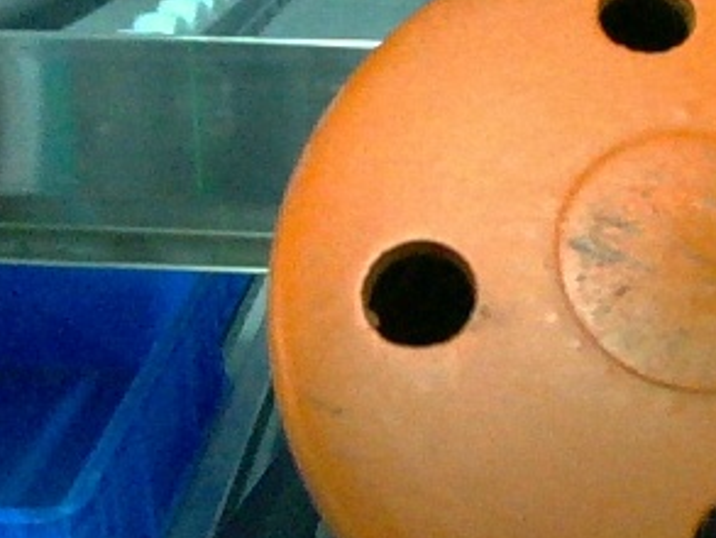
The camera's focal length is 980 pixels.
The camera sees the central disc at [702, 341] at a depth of 0.07 metres.
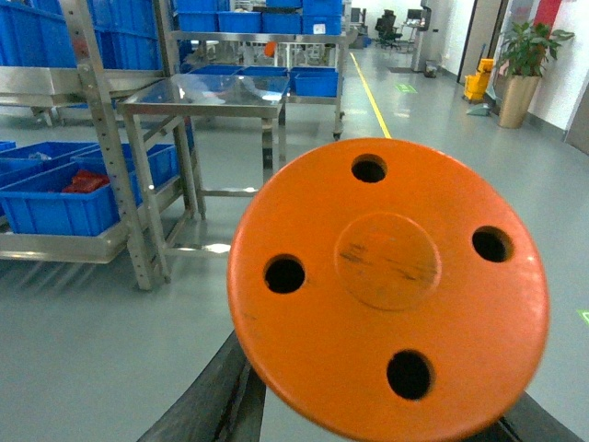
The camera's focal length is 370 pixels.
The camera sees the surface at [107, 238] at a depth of 1.32 metres.
